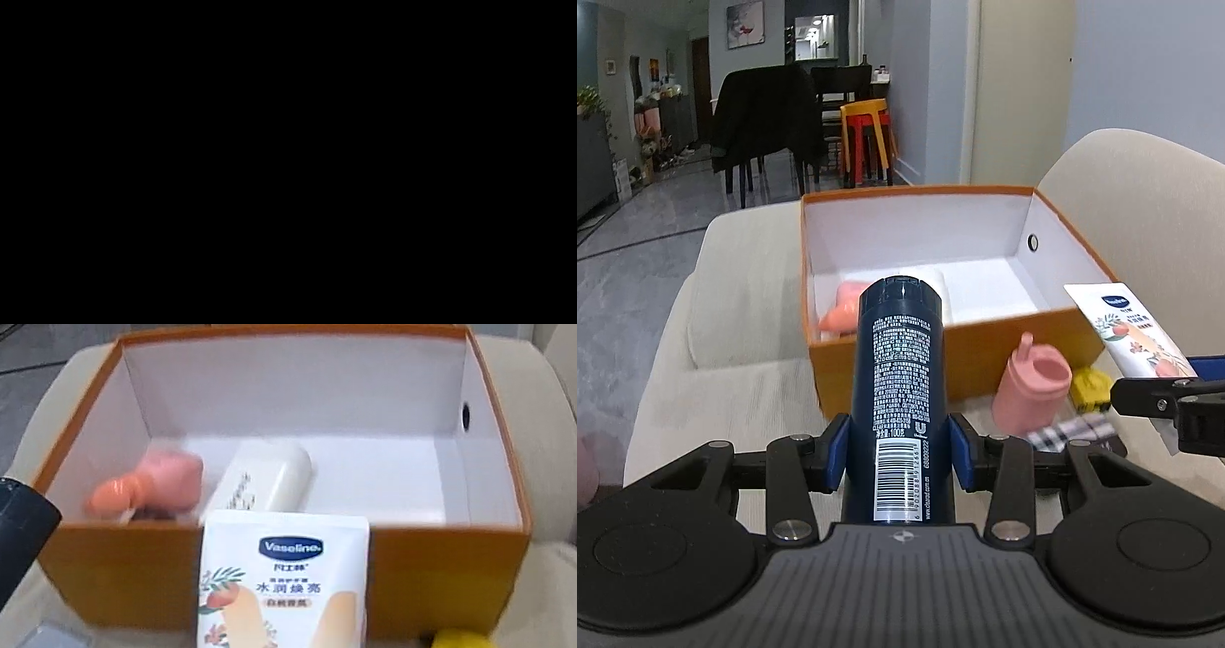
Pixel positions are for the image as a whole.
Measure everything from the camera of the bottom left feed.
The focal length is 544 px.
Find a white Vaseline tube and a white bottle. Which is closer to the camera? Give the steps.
White Vaseline tube: at (281, 647), depth ~ 12.5 cm
White bottle: at (266, 481), depth ~ 41.5 cm
Comparison: 12.5 < 41.5
Answer: white Vaseline tube
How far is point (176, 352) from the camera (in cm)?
42.0
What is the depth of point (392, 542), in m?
0.267
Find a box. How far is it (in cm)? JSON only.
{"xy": [283, 365], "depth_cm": 42.0}
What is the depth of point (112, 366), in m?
0.408
